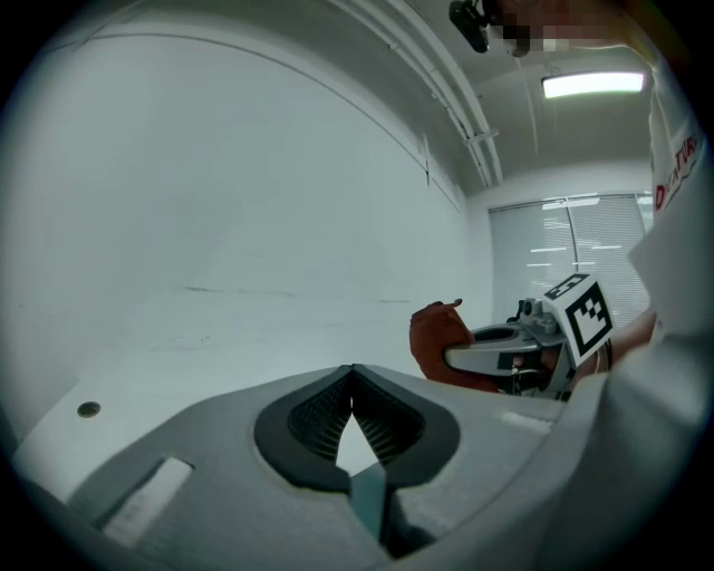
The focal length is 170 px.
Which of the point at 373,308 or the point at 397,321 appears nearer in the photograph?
the point at 373,308

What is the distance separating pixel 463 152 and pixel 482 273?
6.806 feet

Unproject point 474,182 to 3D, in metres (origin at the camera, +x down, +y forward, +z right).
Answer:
(-1.558, 2.063, 1.820)

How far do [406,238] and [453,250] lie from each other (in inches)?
33.71

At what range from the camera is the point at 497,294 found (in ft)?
5.870

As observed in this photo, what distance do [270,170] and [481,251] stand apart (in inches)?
97.14

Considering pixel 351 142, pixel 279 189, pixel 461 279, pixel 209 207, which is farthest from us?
pixel 461 279

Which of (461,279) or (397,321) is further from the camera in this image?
(461,279)

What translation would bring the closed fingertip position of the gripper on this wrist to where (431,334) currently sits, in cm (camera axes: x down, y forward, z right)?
(0.6, 7.1, 7.8)

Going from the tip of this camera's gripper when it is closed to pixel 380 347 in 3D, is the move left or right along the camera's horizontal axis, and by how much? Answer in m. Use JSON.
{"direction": "right", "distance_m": 0.113}

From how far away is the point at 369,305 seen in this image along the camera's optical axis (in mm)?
771

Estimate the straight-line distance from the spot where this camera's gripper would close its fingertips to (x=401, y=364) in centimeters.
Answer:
95.1

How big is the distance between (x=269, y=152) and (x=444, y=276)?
143.6 cm

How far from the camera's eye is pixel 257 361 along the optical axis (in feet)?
1.473

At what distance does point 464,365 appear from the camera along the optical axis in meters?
0.152

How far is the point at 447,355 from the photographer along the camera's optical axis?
167mm

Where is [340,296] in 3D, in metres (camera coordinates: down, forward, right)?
(0.053, 0.668, -0.065)

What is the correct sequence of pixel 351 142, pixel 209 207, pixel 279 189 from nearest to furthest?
pixel 209 207, pixel 279 189, pixel 351 142

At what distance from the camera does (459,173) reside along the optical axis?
2.134 m

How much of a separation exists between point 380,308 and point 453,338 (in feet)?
2.112

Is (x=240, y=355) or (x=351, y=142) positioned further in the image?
(x=351, y=142)

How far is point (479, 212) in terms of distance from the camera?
2009mm

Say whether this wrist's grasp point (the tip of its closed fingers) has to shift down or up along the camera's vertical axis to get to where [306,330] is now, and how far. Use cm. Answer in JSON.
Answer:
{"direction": "down", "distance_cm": 11.5}

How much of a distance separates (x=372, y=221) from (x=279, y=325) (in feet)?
2.029

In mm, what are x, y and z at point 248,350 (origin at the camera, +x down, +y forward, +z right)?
(205, 436, -327)

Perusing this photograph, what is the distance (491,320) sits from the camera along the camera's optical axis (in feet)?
5.892

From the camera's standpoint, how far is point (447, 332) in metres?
0.178
